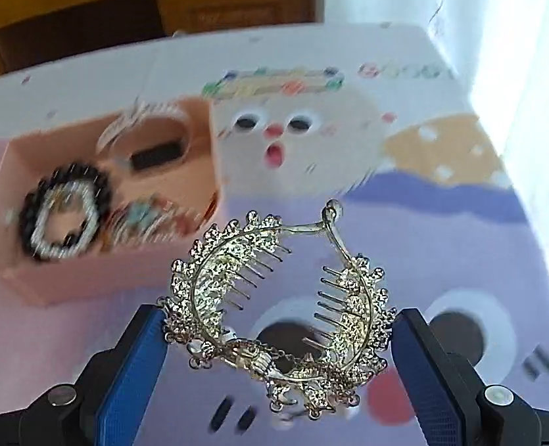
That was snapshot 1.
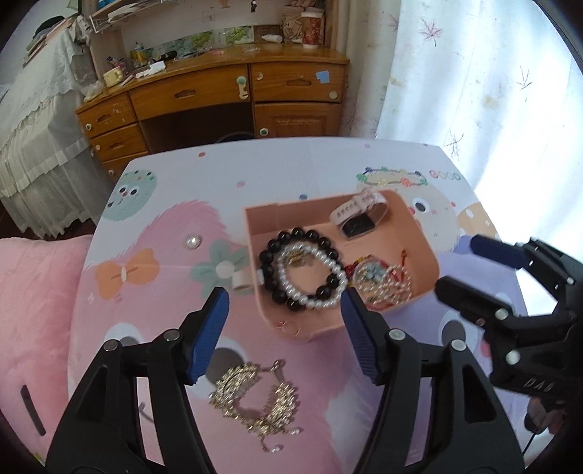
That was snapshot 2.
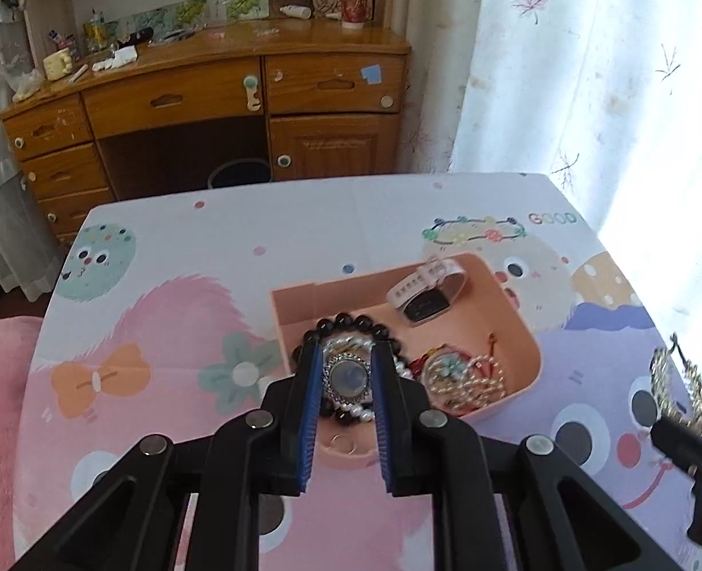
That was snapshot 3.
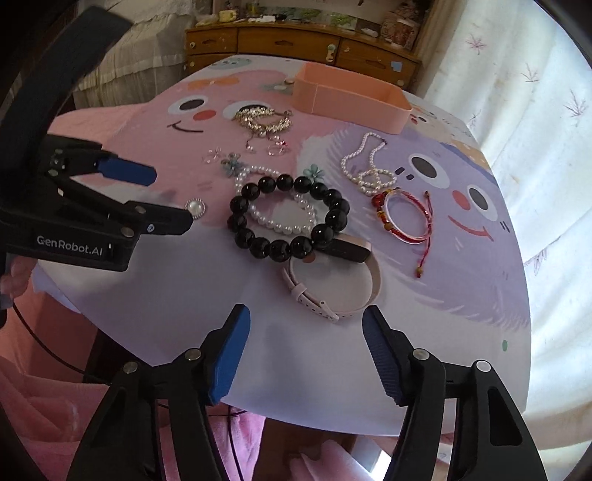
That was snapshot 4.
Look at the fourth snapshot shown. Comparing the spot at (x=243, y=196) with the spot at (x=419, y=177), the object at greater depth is the spot at (x=419, y=177).
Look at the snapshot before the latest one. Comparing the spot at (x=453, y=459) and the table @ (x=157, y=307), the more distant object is the table @ (x=157, y=307).
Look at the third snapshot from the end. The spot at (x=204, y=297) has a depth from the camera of 215 mm.
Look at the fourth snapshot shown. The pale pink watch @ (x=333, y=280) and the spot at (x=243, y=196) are 100 mm apart.
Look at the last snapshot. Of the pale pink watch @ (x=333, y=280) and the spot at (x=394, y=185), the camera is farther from the spot at (x=394, y=185).
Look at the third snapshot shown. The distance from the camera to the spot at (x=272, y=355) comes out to 274 mm.
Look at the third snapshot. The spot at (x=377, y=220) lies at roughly 377 mm from the camera.
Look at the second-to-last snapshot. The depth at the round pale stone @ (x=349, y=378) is 127 mm.
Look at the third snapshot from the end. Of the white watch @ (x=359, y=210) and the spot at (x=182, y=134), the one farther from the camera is the spot at (x=182, y=134).
